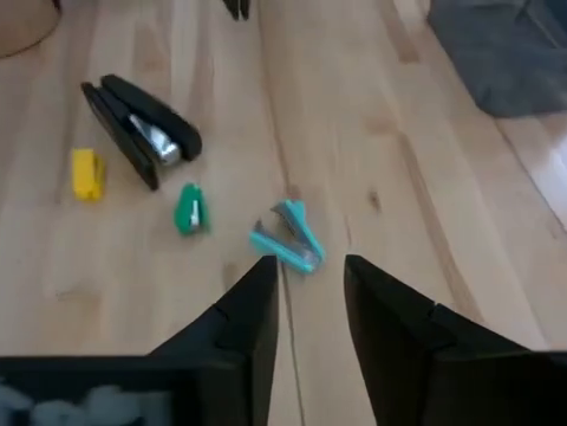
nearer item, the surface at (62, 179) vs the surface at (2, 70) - the surface at (62, 179)
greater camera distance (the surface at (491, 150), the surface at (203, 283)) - the surface at (491, 150)
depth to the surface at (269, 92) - 38.3 cm
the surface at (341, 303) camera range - 27.8 cm
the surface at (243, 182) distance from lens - 32.9 cm
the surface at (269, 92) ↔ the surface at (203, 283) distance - 20.4 cm
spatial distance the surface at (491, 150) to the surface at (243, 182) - 22.9 cm
